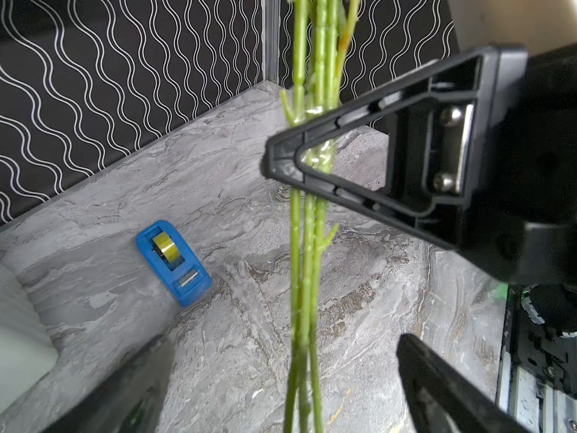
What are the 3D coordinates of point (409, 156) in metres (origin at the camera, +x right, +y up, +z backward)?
(0.051, 0.024, -0.102)

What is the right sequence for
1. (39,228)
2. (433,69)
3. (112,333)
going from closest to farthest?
(433,69) → (112,333) → (39,228)

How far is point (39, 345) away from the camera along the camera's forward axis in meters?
0.261

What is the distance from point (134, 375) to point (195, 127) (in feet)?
1.884

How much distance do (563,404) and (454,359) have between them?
0.414 ft

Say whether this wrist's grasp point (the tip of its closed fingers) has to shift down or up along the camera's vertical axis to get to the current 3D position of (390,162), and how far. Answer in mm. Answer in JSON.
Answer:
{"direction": "up", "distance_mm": 69}

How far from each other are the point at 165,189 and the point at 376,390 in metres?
0.444

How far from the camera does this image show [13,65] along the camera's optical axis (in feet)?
1.084

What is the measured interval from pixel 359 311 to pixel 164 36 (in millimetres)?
581

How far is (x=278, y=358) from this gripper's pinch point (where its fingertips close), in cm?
25.5

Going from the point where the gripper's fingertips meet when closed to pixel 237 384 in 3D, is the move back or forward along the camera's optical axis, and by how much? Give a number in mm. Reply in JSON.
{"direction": "forward", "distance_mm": 204}

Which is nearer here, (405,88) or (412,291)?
(405,88)

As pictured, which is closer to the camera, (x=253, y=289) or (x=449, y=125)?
(x=449, y=125)

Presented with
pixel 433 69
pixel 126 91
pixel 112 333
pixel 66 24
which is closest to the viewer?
pixel 433 69

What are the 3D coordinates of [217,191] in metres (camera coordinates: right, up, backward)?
(-0.135, 0.046, -0.461)

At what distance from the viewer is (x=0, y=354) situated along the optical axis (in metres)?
0.221

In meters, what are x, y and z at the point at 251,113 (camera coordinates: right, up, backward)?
(-0.096, 0.249, -0.613)

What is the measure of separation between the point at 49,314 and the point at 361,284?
433 mm

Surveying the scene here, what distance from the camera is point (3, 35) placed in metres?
0.309

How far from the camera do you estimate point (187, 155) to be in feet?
1.665

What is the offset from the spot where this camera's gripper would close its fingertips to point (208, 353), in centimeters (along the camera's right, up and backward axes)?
(-10.2, -11.7, -21.9)

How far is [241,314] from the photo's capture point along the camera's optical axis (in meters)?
0.346

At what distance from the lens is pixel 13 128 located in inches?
14.39

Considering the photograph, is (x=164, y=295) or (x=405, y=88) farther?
(x=164, y=295)

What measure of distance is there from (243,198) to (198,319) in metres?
0.205

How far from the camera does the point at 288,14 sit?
1.986 ft

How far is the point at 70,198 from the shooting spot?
0.425m
